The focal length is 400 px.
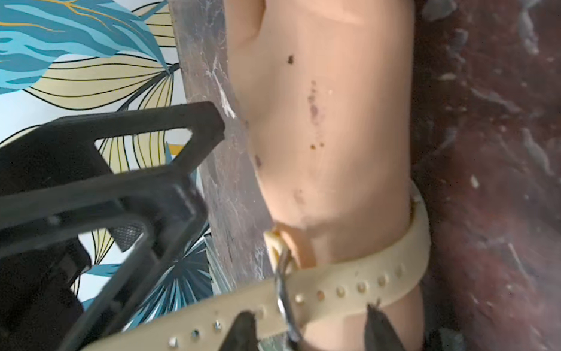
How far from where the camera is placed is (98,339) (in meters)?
0.112

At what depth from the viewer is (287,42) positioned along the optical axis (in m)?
0.117

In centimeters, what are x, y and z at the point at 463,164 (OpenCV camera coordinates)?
(5.4, -0.3, 11.6)

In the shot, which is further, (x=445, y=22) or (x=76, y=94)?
(x=76, y=94)

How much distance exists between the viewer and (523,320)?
0.374 ft

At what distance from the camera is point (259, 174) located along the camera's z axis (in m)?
0.137

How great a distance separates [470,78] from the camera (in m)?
0.104

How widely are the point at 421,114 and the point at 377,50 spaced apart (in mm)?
38

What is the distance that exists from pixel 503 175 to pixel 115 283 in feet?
0.338

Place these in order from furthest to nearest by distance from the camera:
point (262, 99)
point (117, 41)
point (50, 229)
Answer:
point (117, 41)
point (262, 99)
point (50, 229)

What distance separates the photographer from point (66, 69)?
0.567m

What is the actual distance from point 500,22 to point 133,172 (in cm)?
9.9

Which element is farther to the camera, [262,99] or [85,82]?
[85,82]

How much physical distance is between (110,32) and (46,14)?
80mm

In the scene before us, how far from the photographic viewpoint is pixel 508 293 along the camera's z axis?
0.116 m

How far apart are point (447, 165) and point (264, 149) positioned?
0.058m

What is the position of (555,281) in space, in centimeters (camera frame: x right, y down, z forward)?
(6.8, 2.4, 10.0)

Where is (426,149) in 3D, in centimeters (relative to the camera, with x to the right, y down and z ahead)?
(4.8, -0.8, 13.0)

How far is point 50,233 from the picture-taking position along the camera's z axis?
0.102 metres

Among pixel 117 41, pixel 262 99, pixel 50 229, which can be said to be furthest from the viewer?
pixel 117 41

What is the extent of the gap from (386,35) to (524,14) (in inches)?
1.24

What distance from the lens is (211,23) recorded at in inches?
13.40

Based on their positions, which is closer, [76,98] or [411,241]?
[411,241]
